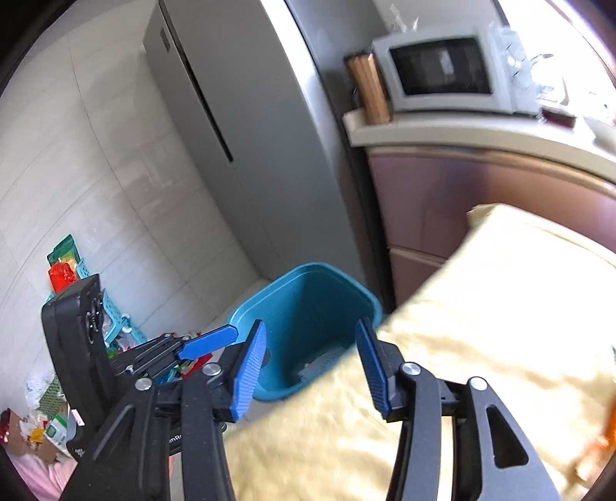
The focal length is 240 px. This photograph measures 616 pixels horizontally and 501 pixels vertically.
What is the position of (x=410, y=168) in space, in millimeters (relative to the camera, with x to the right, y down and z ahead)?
(235, -230, 485)

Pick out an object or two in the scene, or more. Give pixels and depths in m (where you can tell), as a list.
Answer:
- teal crate (77, 270)
- grey fridge (239, 127): 0.657 m
- bin (308, 320): 0.442 m

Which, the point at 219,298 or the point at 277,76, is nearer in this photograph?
the point at 277,76

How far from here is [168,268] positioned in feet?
3.873

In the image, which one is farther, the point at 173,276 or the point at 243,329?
the point at 173,276

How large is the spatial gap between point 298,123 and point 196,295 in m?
1.198

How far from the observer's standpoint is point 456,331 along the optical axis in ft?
0.536

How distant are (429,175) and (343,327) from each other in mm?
385

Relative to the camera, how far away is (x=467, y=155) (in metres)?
0.360

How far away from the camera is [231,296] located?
1.502 m

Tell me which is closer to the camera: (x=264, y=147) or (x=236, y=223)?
(x=264, y=147)

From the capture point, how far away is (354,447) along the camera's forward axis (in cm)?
12.8

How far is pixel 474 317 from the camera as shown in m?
0.164

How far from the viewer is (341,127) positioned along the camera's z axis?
523mm

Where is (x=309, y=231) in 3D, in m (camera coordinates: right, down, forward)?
(-0.002, -0.122, 0.804)

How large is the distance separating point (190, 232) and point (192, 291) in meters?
0.366

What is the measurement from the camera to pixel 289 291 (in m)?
0.401

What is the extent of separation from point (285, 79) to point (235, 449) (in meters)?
0.647
